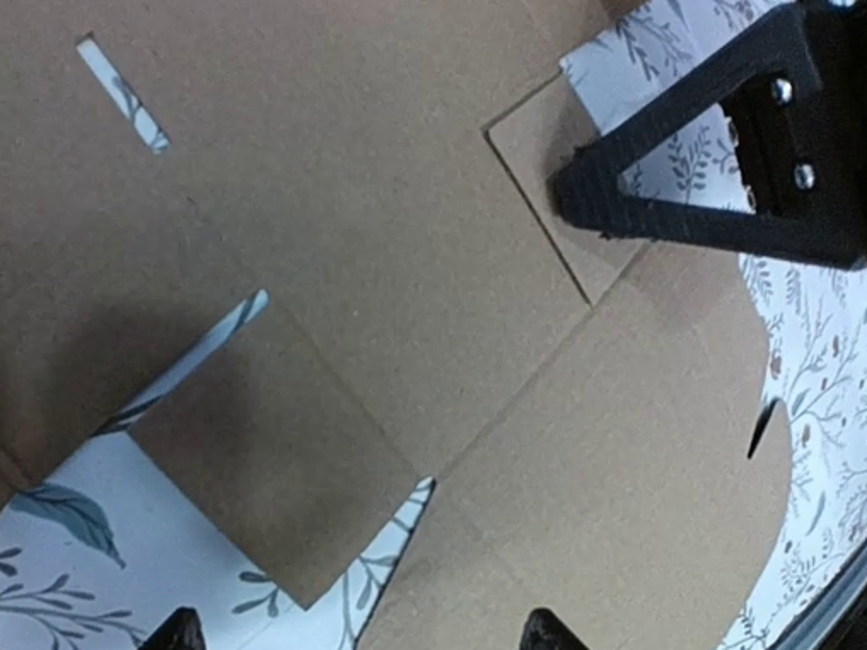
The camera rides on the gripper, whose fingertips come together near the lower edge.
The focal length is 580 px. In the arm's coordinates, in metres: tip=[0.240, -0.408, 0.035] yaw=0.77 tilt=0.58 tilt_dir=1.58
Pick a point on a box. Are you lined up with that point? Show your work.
Box: pixel (345, 164)
Spot straight below the gripper: (301, 573)
Gap right in the picture: about 0.011 m
Gap up in the picture: about 0.091 m
Picture right, in the arm's axes = (cos(yaw), sin(yaw)) = (cos(0.77), sin(0.77)) = (0.718, 0.696)
Picture up, in the arm's axes = (-sin(yaw), cos(yaw)) = (-0.696, 0.718)
Move = gap right * picture right + gap up * picture up = 0.011 * (0.718, 0.696) + 0.091 * (-0.696, 0.718) = (-0.055, 0.073) m
New position = tip + move = (0.240, -0.408) + (-0.055, 0.073) = (0.185, -0.335) m
Distance to move = sqrt((-0.055)^2 + 0.073^2) = 0.091 m
Lined up (within 0.02 m)? 0.091 >= 0.02, so no
